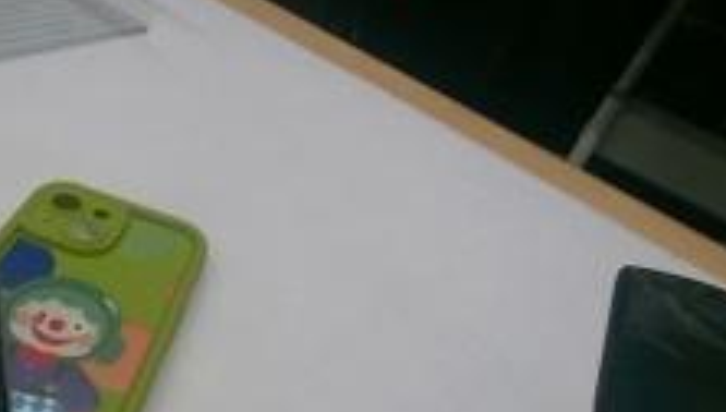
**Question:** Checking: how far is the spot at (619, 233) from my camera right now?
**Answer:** About 454 mm.

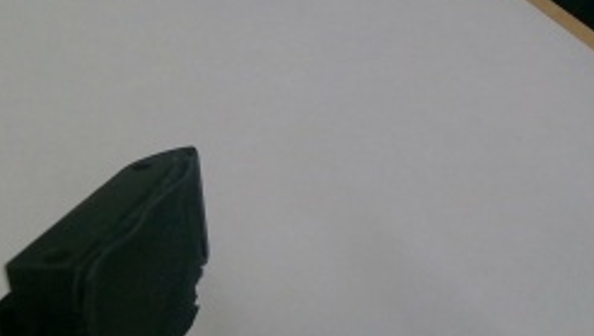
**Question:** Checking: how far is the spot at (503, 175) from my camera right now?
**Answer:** About 249 mm.

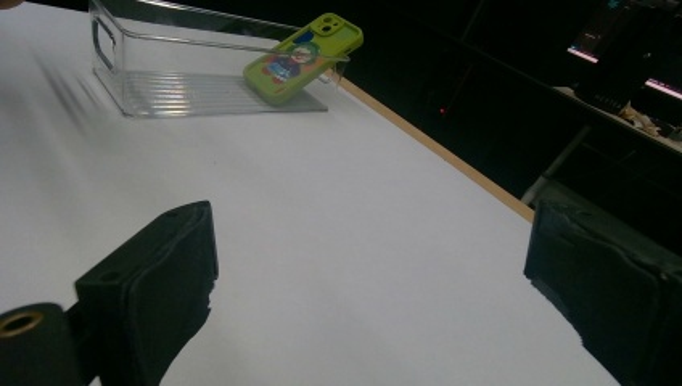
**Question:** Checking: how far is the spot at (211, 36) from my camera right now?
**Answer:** About 404 mm.

